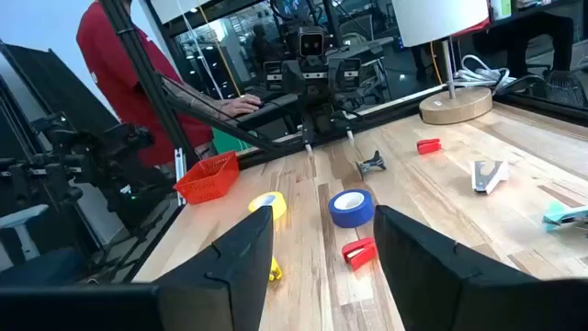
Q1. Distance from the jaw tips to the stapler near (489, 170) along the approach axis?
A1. I'd say 29.5 cm.

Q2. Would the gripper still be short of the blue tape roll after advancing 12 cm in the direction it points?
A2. Yes

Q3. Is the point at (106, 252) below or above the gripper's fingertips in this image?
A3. In the image, the point at (106, 252) is below the gripper's fingertips.

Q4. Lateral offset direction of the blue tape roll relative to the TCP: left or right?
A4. Going by the photo, right.

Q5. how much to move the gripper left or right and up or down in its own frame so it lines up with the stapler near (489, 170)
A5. Go 25.9 cm to the right and 9.8 cm down.

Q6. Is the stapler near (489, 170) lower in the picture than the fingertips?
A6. No.

